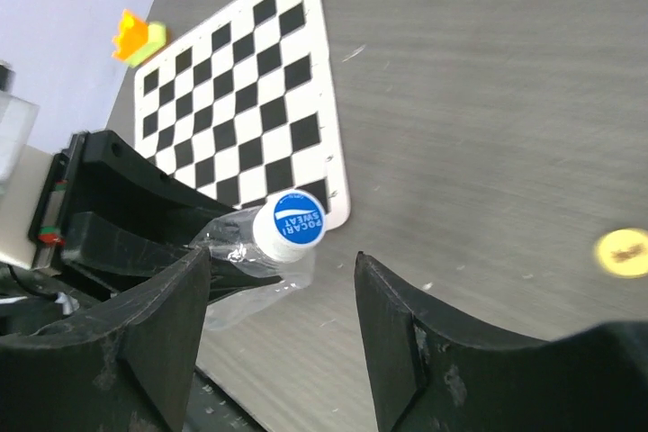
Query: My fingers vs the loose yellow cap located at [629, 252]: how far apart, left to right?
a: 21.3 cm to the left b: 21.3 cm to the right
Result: b
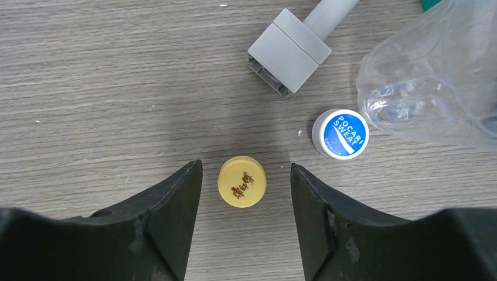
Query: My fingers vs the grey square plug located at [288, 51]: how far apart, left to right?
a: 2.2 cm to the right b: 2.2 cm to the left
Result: a
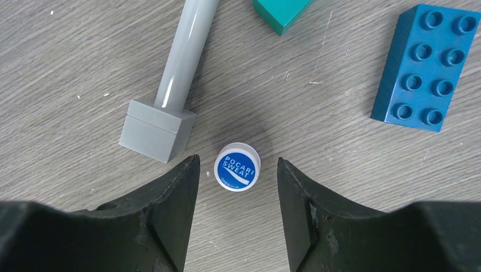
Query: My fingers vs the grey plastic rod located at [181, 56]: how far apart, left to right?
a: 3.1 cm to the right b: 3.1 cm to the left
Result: b
